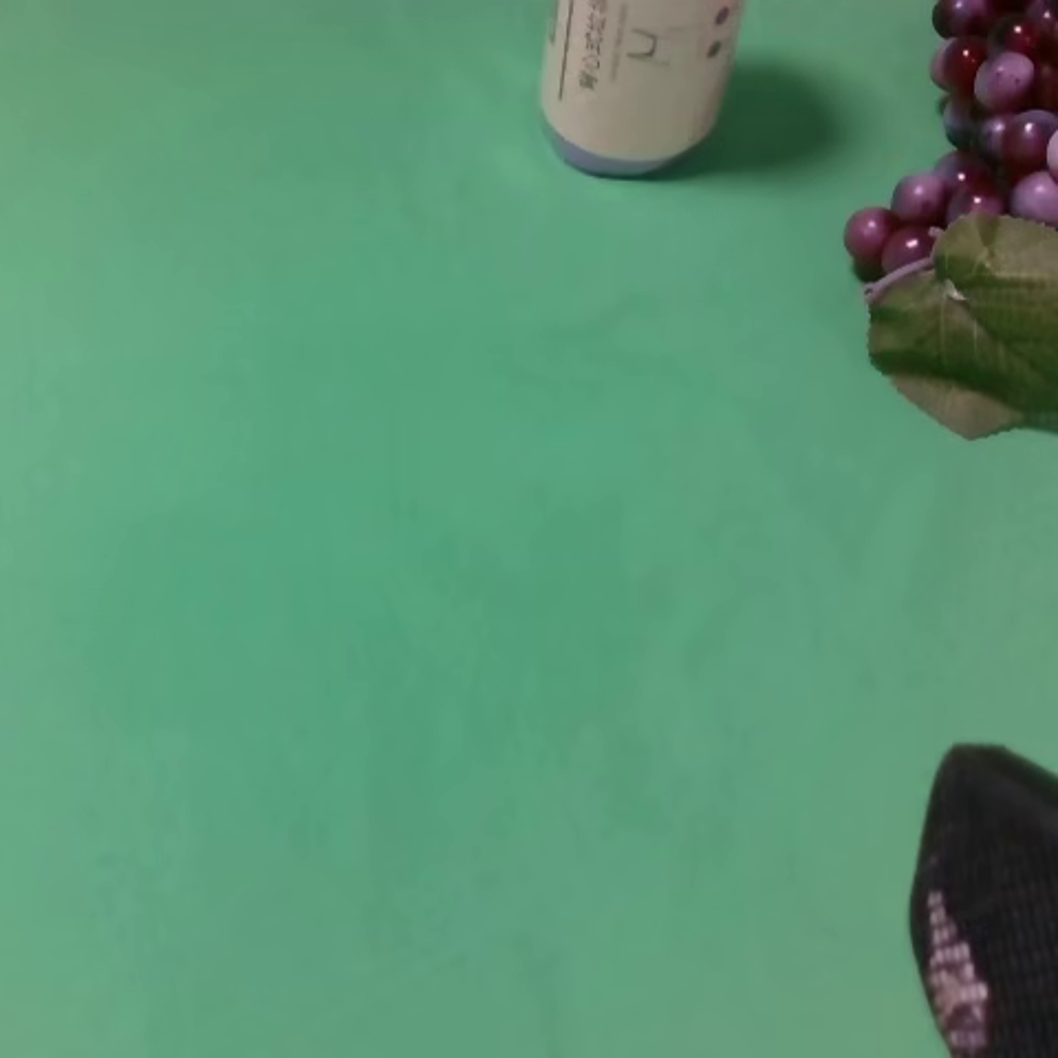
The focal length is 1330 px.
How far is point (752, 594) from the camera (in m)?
0.375
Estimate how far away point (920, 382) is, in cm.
40.7
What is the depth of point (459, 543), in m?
0.386
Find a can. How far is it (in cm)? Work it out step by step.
Location: (640, 76)
Endpoints: (541, 88), (724, 88)
Apparent size = 724 - 541 = 183 px
True size ≈ 5.9 cm
Depth = focal length * true size / apparent size = 1330 * 5.9 / 183 = 42.9 cm
